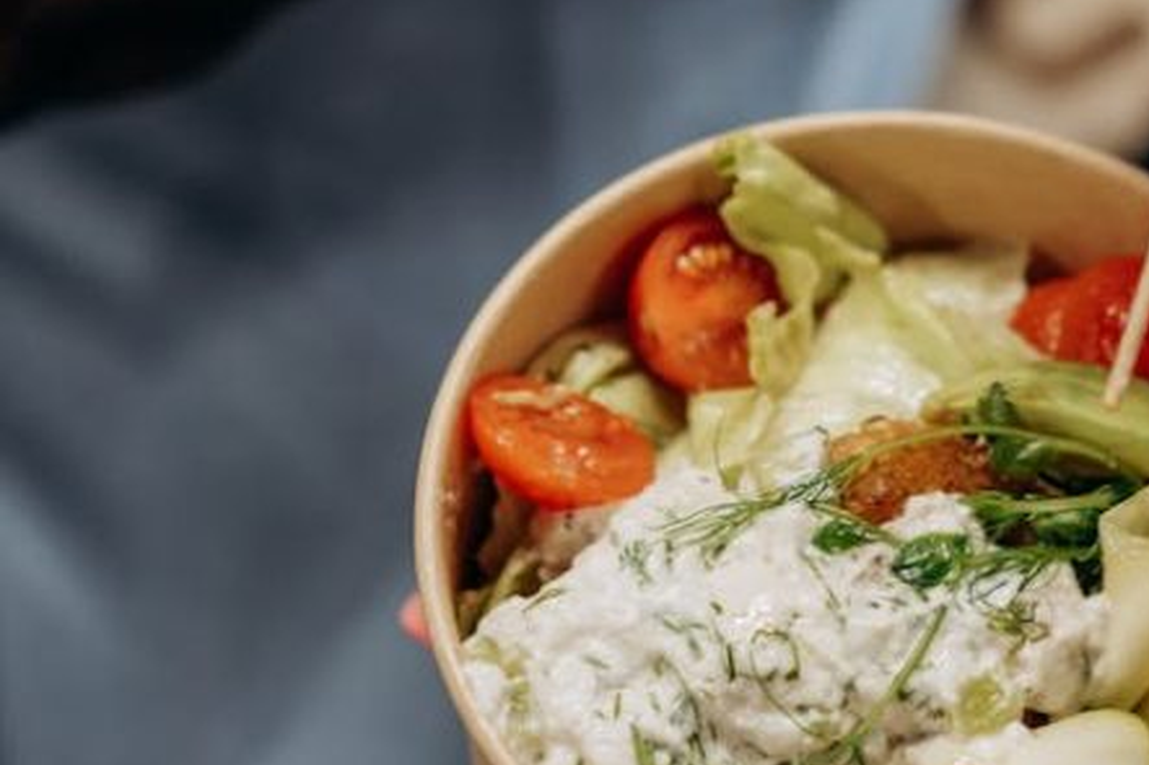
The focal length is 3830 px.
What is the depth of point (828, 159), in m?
0.619
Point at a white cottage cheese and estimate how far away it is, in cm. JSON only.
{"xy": [763, 665], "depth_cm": 55.0}
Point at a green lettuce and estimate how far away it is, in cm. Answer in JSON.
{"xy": [792, 247], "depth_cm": 61.0}
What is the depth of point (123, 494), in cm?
80.1
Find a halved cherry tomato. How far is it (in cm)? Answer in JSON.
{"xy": [1103, 317], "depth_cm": 60.5}
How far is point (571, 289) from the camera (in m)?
0.608
